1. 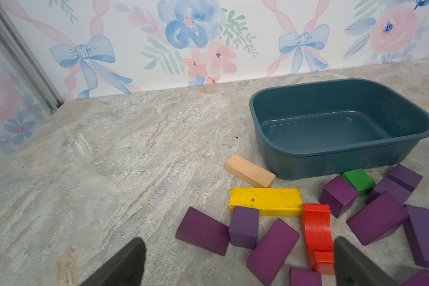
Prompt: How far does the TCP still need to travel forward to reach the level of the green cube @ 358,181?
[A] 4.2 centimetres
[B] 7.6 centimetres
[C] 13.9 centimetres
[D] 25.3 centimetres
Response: [C] 13.9 centimetres

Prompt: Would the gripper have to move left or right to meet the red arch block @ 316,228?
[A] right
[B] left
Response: [A] right

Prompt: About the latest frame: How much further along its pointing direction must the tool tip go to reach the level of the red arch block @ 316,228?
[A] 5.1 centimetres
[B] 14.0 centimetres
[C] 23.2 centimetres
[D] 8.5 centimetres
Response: [D] 8.5 centimetres

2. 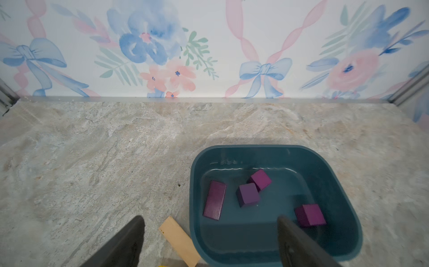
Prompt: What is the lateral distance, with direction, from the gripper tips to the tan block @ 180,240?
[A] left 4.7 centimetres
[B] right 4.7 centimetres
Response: [A] left 4.7 centimetres

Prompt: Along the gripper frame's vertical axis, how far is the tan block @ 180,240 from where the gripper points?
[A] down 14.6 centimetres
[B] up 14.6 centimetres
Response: [A] down 14.6 centimetres

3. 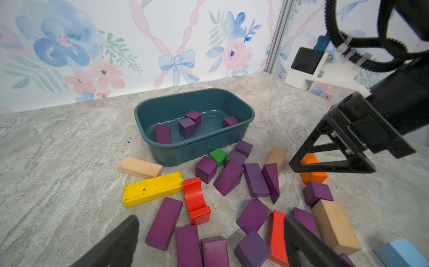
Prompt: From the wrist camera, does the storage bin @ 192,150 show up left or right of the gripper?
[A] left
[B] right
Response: [A] left

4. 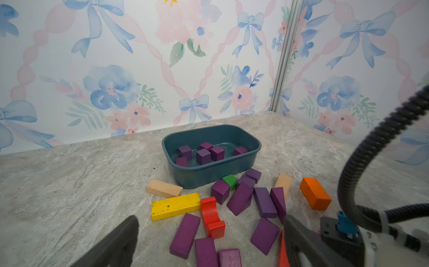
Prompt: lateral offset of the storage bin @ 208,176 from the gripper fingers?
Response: Left 0.5 centimetres.

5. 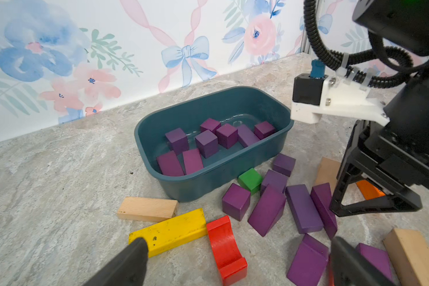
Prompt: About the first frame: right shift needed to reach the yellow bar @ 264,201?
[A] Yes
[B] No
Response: [A] Yes

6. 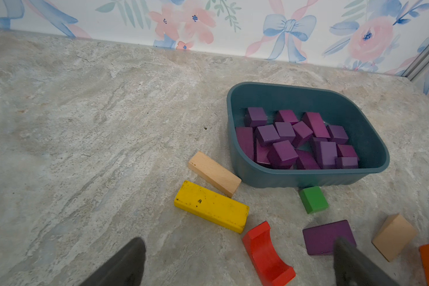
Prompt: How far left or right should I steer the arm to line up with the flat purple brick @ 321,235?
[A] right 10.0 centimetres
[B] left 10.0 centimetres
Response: [A] right 10.0 centimetres

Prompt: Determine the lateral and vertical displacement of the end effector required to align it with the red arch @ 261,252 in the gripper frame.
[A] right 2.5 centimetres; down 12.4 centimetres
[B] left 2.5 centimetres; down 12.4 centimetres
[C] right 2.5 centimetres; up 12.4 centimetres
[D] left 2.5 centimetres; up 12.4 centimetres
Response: [A] right 2.5 centimetres; down 12.4 centimetres

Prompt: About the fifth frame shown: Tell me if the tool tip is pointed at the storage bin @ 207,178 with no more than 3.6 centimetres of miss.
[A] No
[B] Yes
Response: [A] No

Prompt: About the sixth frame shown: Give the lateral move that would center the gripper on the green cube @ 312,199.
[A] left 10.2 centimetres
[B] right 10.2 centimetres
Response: [B] right 10.2 centimetres

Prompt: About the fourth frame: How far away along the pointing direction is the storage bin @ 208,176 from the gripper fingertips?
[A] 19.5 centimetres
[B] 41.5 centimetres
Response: [A] 19.5 centimetres

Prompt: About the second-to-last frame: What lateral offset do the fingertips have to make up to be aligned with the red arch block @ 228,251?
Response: Left 1.3 centimetres.

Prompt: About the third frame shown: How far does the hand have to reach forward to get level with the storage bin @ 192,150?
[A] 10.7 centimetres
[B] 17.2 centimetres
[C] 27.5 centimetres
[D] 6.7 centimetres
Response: [B] 17.2 centimetres

